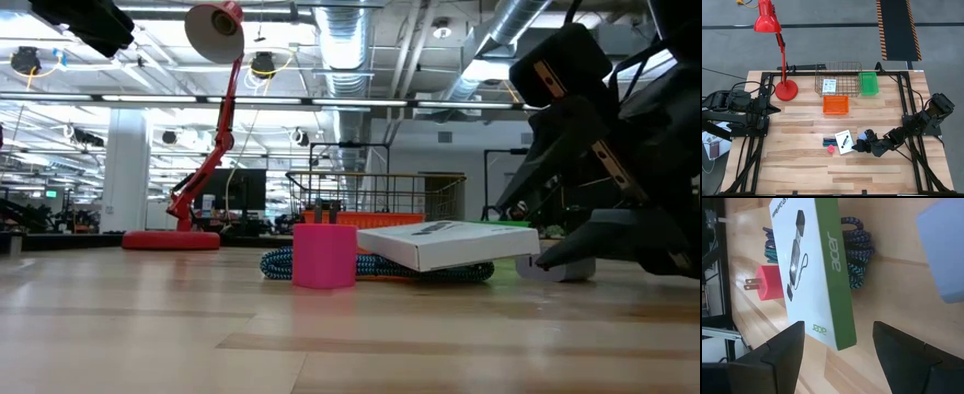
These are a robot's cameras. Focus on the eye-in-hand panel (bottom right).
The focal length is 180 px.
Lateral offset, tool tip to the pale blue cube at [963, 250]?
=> About 3.8 cm to the right.
